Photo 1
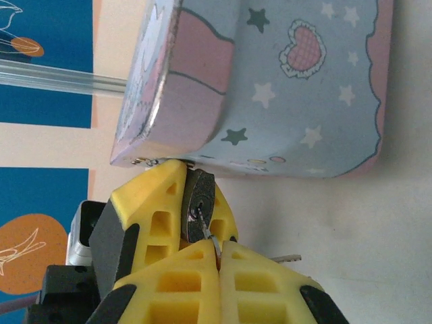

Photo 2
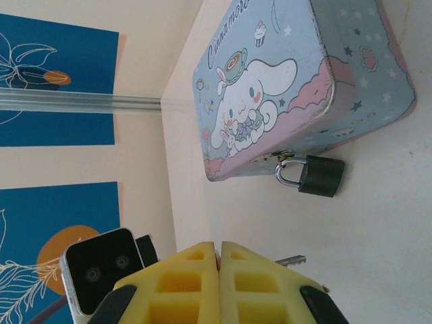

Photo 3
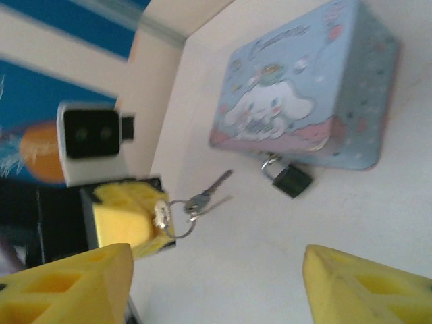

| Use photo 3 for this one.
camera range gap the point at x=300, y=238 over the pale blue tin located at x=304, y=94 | 5.8 centimeters |
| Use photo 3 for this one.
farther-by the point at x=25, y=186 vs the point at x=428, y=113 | 4.0 centimeters |
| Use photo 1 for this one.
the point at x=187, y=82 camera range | 6.8 centimeters |
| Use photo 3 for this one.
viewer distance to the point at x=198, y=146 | 52.7 centimeters |
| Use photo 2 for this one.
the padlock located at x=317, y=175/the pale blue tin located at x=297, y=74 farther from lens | the padlock |
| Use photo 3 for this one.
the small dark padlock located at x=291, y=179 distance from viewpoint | 27.4 centimeters |
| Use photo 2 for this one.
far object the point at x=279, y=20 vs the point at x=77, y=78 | the point at x=77, y=78 |
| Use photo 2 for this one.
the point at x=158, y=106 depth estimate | 81.6 centimeters |
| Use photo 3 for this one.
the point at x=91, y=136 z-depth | 20.3 centimeters |
